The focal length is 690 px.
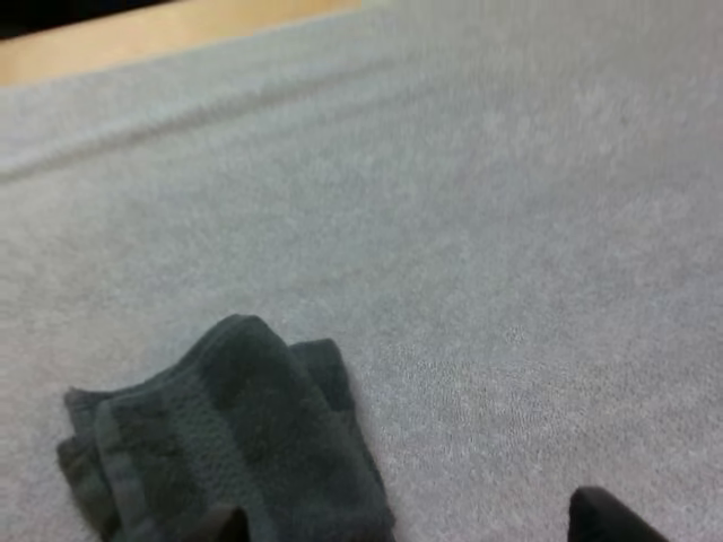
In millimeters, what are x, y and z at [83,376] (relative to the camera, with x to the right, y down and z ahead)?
(-179, 57, 422)

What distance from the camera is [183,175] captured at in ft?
1.557

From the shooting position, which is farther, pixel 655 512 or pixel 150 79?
pixel 150 79

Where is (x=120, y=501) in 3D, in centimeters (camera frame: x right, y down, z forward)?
(-13.6, 11.7, 36.8)

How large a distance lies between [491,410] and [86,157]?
1.063ft

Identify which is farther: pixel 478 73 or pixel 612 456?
pixel 478 73

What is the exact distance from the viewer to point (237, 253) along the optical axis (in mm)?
451

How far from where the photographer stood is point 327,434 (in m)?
0.379

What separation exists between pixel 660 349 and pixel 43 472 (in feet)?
1.215

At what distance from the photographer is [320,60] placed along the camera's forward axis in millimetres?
508

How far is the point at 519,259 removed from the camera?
44.2 cm

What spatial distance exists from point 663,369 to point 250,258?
265 mm

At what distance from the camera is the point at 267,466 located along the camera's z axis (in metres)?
0.373

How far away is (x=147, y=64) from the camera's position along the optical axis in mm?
512

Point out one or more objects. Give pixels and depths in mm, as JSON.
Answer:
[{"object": "dark towel", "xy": [227, 446], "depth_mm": 379}]

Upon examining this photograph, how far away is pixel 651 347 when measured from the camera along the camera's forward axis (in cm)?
41.9

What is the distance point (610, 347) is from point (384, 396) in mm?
140
